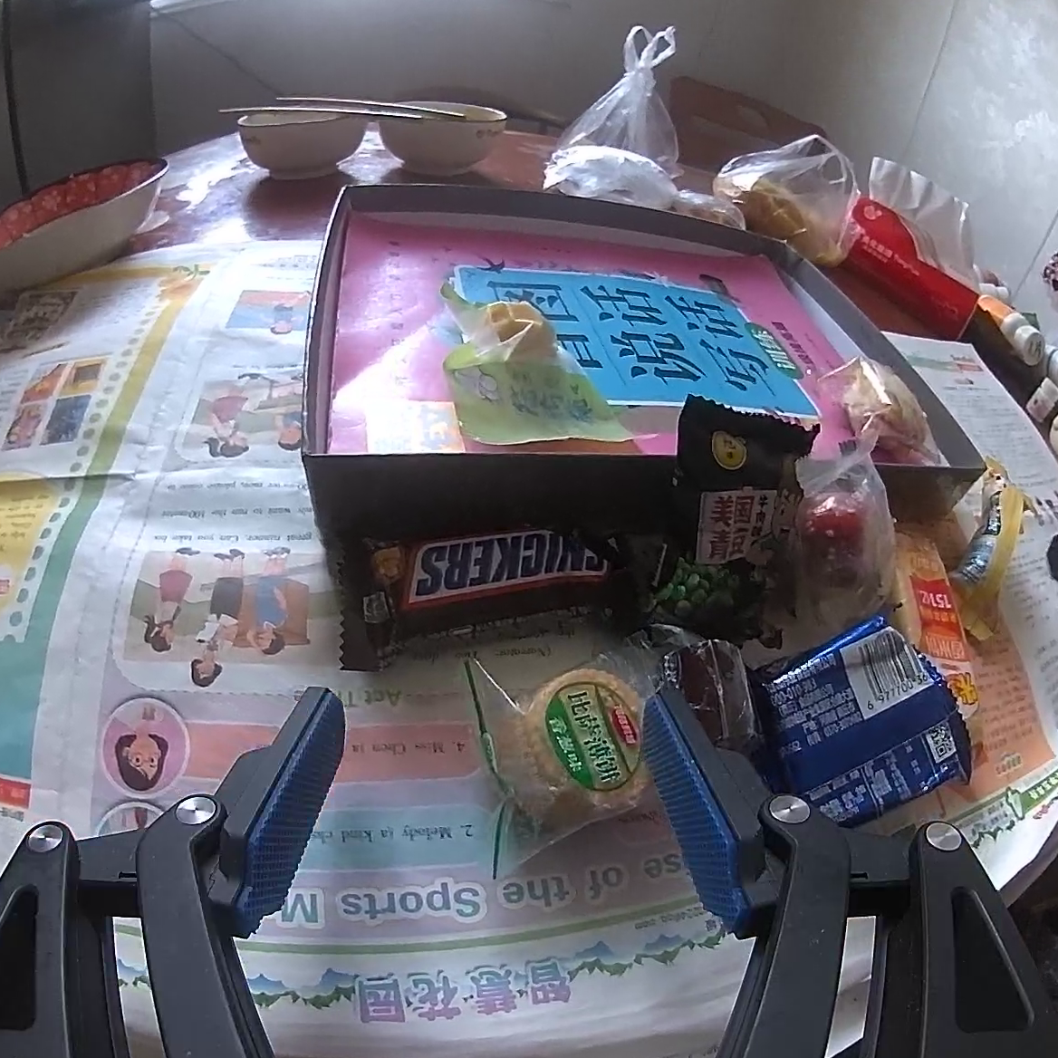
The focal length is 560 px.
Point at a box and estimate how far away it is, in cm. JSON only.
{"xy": [475, 486], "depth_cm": 14.7}
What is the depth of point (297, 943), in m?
0.099
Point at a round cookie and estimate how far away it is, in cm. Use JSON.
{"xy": [588, 745], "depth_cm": 12.1}
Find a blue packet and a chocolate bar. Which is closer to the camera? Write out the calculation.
Blue packet: pixel (864, 726), depth ≈ 12.4 cm
Chocolate bar: pixel (502, 572), depth ≈ 14.7 cm
Depths: 12.4 < 14.7
Closer: blue packet
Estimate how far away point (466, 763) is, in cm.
13.4
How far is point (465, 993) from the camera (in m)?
0.097
